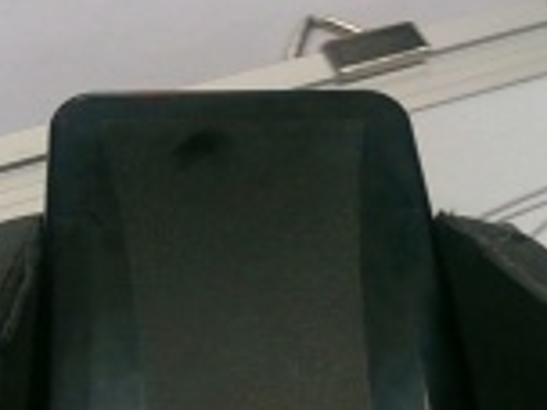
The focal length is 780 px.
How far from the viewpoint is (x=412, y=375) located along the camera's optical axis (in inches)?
3.26

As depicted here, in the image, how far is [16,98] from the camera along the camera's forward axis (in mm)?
153

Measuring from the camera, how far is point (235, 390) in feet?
0.257

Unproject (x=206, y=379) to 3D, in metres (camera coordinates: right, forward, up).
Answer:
(-0.007, 0.079, -0.018)

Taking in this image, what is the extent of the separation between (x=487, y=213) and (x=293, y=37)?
0.057m

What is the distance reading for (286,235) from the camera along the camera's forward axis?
0.294ft

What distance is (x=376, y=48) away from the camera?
0.149 meters

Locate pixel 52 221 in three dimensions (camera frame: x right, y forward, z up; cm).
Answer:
(-2.5, 8.7, -0.2)

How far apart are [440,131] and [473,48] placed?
19 millimetres

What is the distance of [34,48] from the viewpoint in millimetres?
161

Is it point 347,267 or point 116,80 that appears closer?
point 347,267

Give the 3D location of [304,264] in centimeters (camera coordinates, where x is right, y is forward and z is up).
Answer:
(0.3, 8.8, -0.7)

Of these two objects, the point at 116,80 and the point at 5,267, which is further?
the point at 116,80

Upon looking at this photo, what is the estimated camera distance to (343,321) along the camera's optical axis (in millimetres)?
85

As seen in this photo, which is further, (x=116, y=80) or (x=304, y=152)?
(x=116, y=80)

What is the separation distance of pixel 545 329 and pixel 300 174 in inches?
1.27

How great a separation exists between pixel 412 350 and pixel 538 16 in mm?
97

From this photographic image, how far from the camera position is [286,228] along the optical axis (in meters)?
0.090

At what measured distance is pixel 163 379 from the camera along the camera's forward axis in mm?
78

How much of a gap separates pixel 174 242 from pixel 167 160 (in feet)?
0.036
